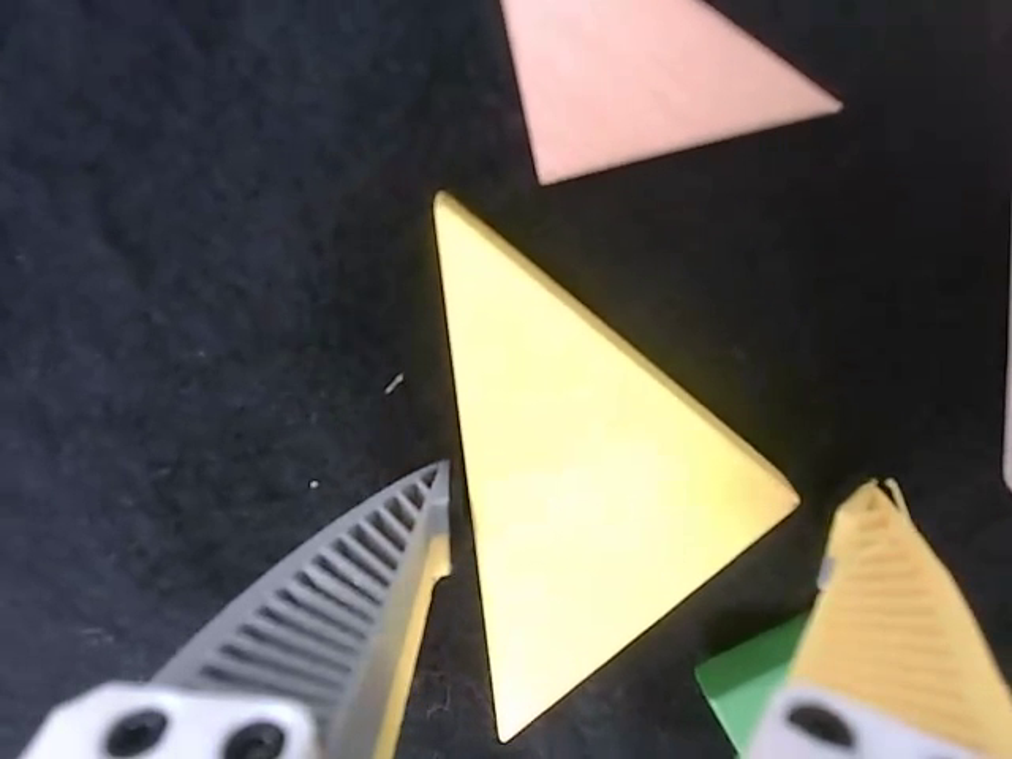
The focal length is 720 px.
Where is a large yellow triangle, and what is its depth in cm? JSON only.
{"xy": [585, 476], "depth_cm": 10.4}
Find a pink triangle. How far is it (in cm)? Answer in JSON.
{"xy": [649, 71], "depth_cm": 8.2}
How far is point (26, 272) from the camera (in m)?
0.091
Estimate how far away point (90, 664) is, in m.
0.123
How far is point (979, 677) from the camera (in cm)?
7.9
